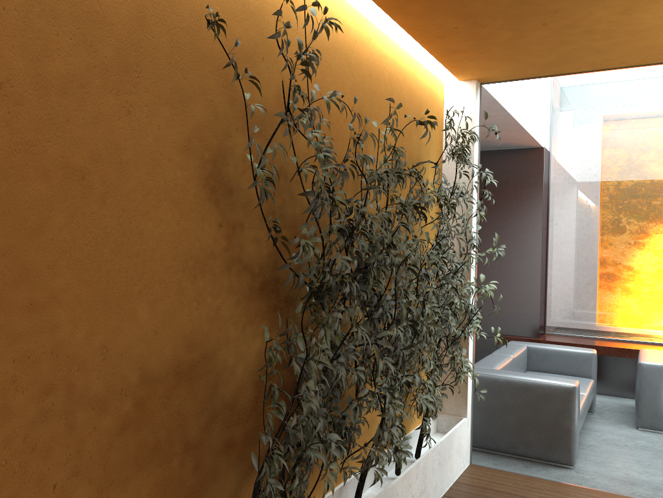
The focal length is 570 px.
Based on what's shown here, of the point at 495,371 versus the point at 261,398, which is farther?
the point at 495,371

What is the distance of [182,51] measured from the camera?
200 cm

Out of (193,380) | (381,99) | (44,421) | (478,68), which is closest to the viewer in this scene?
(44,421)

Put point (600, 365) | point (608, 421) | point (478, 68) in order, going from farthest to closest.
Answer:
1. point (600, 365)
2. point (608, 421)
3. point (478, 68)

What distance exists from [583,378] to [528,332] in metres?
1.32

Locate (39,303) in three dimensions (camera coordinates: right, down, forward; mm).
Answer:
(-793, 148, 1557)

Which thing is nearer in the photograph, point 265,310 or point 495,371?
point 265,310

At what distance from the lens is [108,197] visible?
68.8 inches

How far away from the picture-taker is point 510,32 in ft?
11.3

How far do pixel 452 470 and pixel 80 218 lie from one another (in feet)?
11.1

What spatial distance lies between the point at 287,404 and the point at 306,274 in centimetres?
66

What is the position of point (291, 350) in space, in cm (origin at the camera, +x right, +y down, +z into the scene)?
(-15, 38, 215)

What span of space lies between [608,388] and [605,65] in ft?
14.1

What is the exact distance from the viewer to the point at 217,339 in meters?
2.21

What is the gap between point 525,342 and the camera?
6430mm

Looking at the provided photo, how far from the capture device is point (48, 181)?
157 cm

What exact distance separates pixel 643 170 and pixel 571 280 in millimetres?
1609

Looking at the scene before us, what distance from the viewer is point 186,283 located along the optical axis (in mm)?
2049

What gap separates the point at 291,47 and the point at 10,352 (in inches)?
69.1

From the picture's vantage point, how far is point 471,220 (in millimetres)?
4412

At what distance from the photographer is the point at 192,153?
6.76 feet

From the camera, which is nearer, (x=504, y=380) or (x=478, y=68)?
(x=478, y=68)

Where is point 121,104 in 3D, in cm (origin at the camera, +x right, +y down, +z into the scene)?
(-65, -45, 178)
